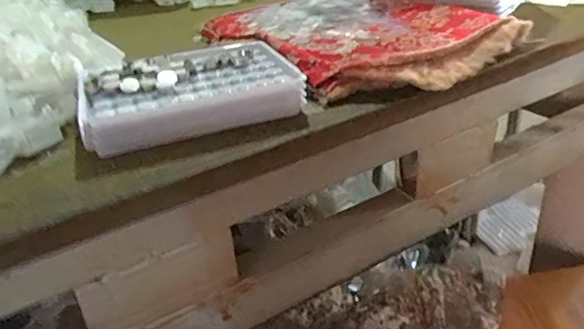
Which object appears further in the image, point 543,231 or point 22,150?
point 543,231

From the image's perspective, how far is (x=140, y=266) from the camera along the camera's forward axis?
29.8cm

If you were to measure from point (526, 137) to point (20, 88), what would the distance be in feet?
1.415

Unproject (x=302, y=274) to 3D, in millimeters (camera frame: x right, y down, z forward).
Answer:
(8, 82, 380)

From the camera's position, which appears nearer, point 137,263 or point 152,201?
point 152,201

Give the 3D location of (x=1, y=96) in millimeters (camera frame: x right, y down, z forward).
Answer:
(-170, -40, 301)

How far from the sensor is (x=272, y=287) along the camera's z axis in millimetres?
366

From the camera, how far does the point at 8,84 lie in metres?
0.308

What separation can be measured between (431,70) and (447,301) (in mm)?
689

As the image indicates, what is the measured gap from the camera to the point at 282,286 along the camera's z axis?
372 millimetres

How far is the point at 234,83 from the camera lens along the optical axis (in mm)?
309

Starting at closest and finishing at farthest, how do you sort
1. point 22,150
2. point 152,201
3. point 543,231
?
point 152,201
point 22,150
point 543,231

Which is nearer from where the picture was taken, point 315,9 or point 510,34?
point 510,34

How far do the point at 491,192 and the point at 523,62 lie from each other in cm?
13.8

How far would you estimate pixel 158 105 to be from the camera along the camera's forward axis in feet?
0.946

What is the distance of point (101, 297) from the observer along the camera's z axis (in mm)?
293

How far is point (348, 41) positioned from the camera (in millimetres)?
380

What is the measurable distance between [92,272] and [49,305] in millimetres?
27

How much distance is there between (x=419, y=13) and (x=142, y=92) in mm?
246

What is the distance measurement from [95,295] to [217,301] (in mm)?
83

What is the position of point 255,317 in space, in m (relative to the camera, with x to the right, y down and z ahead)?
(-0.026, 0.109, 0.367)

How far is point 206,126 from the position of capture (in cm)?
29.4

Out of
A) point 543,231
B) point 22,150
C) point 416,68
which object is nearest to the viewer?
point 22,150
